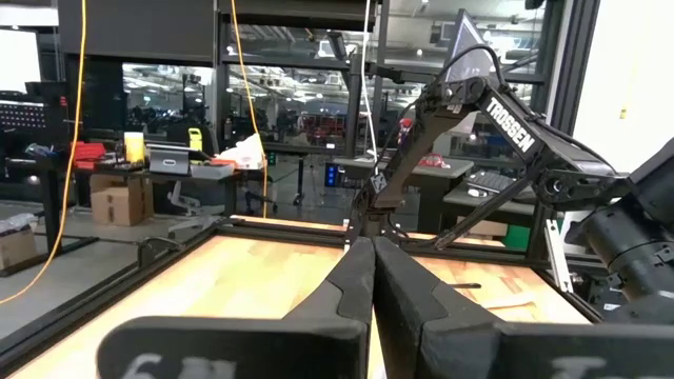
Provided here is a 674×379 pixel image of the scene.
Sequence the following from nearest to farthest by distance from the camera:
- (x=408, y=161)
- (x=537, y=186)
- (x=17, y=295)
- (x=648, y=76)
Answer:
(x=537, y=186)
(x=408, y=161)
(x=17, y=295)
(x=648, y=76)

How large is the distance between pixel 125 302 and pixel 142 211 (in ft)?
9.93

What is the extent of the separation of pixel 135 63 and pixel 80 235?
5.498 feet

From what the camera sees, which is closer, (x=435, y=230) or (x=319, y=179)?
(x=435, y=230)

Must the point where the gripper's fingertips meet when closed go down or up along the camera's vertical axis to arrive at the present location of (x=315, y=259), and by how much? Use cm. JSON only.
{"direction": "down", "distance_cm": 11.8}

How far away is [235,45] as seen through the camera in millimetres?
3289

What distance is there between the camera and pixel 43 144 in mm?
1813

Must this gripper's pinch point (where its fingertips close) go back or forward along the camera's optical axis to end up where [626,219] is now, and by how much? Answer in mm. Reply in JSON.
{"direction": "forward", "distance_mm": 222}

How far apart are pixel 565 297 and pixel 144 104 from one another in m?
3.73

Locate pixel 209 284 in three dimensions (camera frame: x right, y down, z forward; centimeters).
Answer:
(-21.4, 15.0, 55.4)

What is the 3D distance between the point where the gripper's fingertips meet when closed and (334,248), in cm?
66.6

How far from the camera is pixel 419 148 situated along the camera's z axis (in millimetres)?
615

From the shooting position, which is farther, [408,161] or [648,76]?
[648,76]

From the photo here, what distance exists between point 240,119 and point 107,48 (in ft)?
4.28

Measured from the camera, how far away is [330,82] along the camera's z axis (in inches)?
136.40

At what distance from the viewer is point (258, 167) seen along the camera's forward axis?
2.39 m

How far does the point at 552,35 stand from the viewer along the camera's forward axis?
3.27 m

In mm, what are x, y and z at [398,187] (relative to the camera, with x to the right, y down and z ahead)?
(119, -9, 695)

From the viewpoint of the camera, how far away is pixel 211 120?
3.35 m

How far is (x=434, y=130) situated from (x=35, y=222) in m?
2.73

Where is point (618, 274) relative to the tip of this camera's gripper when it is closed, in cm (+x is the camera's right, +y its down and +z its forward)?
(25.5, 5.9, 21.1)

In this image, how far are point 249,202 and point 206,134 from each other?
0.79 metres

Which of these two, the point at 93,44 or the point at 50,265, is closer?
the point at 50,265

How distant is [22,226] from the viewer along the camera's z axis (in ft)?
6.83

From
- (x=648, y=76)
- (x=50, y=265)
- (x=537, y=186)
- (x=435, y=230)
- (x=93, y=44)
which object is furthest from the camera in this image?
(x=93, y=44)

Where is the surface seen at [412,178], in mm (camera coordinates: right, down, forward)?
(257, -50, 1214)

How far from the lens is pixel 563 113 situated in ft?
2.23
